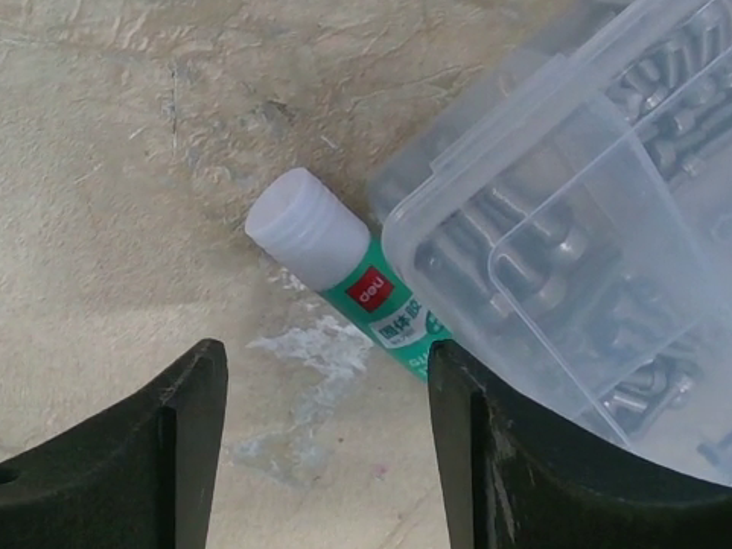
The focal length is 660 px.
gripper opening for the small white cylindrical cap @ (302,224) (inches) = 1
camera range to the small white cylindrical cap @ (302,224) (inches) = 6
